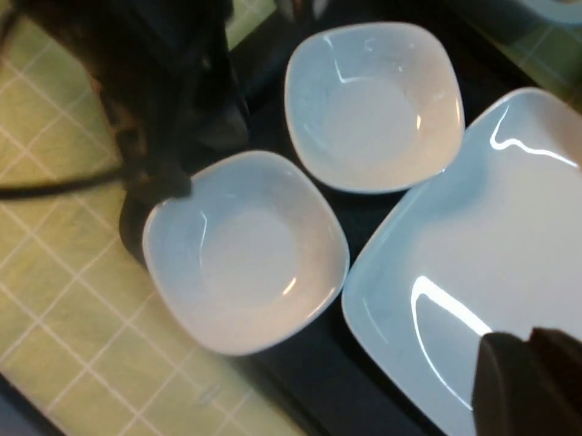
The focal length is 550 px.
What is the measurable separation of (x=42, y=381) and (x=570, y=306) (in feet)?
1.200

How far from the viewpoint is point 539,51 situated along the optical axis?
43.6 cm

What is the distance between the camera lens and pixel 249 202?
0.395 metres

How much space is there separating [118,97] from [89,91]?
0.212 meters

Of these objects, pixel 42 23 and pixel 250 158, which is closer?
pixel 42 23

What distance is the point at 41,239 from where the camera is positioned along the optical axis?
401 mm

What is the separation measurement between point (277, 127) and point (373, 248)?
4.61 inches

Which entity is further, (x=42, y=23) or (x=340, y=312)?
(x=340, y=312)

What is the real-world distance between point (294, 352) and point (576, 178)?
0.246m

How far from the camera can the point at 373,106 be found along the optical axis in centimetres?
41.7

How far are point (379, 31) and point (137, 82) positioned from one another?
0.236 meters

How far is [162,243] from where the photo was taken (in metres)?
0.386

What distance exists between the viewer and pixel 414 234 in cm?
39.1

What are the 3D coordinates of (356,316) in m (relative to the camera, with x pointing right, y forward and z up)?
(0.045, 0.370, -0.067)

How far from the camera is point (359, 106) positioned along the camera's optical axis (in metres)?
0.417

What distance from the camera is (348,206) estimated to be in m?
0.399

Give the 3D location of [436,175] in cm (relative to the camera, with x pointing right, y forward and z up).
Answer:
(10.2, 38.2, 3.0)

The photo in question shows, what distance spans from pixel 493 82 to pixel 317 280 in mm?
210

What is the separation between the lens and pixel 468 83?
0.424 metres

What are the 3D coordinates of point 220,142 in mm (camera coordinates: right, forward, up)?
(-39, 314, 43)

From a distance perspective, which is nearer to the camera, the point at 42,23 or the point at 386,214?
the point at 42,23
